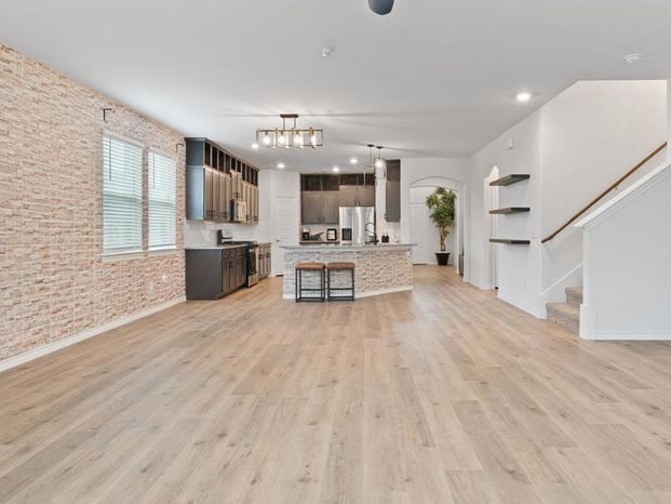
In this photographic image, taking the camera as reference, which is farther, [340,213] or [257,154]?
[340,213]

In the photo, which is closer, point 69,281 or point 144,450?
point 144,450

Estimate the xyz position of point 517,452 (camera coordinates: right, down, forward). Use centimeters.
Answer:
(92, 101, 234)

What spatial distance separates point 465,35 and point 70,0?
2857 mm

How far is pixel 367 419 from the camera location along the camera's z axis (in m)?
2.81

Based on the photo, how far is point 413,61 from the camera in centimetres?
418

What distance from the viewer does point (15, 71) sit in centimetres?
411

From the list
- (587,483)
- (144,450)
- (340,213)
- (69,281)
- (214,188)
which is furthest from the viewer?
(340,213)

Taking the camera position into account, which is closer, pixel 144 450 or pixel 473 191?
pixel 144 450

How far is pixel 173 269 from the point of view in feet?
24.4

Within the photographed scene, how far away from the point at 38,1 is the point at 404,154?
6974 millimetres

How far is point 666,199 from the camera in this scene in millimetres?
4579

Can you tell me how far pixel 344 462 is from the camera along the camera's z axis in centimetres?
229

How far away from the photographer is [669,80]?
181 inches

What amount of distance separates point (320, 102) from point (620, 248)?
3.70 m

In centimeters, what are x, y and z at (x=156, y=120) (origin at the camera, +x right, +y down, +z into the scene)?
(-252, -186, 661)

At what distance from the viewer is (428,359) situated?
410 cm

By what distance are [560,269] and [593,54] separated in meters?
2.87

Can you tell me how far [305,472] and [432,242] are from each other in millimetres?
13663

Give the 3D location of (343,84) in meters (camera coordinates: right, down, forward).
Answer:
(0.09, -1.78, 4.90)

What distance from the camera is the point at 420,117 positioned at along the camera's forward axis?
6279mm

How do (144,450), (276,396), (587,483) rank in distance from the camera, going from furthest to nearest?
(276,396) → (144,450) → (587,483)

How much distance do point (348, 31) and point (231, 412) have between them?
2.90 meters
